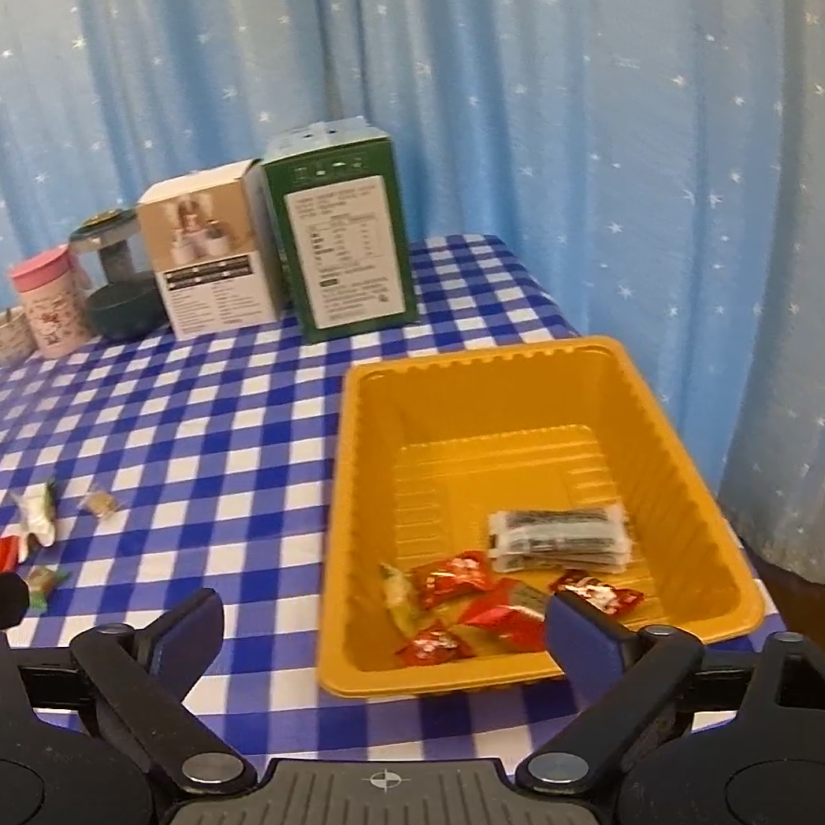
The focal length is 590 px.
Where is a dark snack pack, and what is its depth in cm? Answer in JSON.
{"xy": [560, 539], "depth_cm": 34.1}
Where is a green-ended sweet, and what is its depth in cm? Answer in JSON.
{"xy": [44, 582], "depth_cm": 39.2}
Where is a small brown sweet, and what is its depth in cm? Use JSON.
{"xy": [101, 503], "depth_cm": 45.9}
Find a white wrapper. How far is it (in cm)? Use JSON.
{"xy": [38, 515], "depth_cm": 44.0}
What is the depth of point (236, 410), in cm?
54.1
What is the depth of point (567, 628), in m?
0.113
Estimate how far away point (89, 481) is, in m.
0.498
